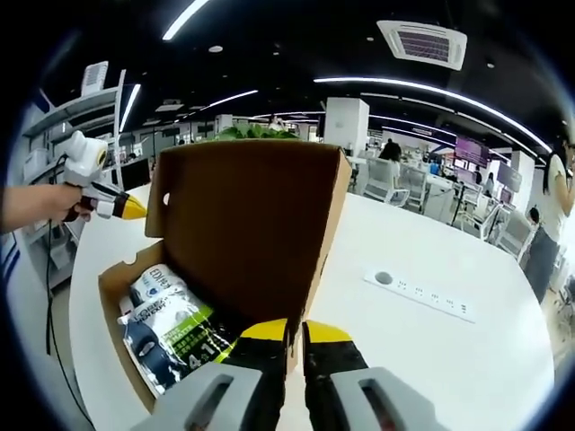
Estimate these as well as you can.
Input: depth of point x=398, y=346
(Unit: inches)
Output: Roughly 8.7 inches.
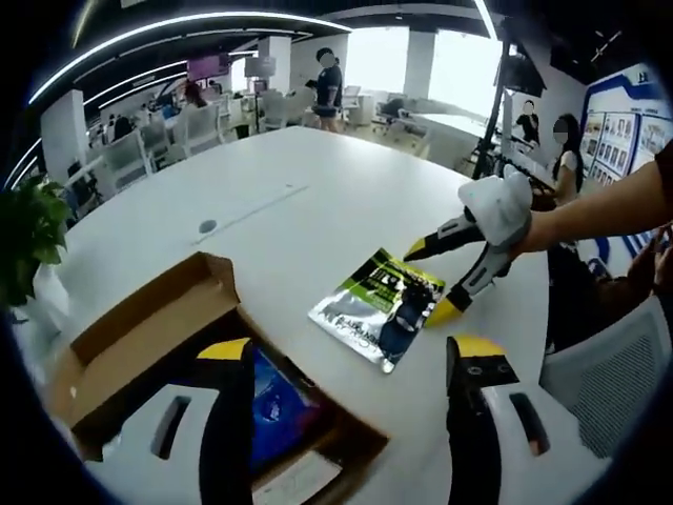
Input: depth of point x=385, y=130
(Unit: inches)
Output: Roughly 153.8 inches.
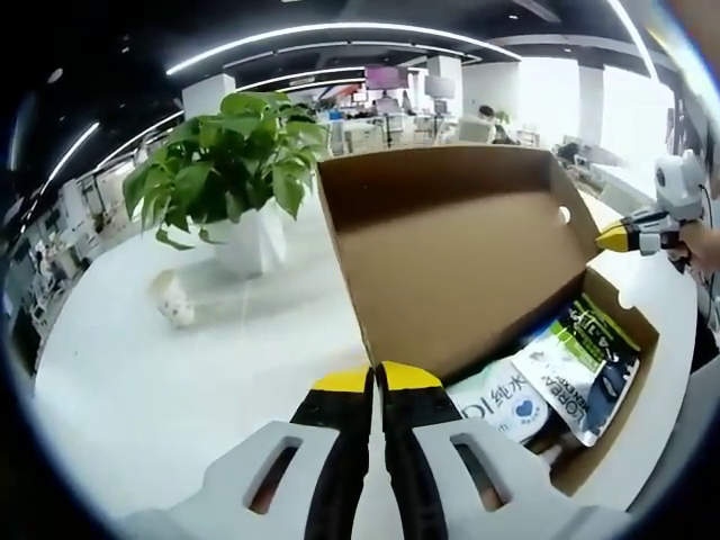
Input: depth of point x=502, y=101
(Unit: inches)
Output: Roughly 155.8 inches.
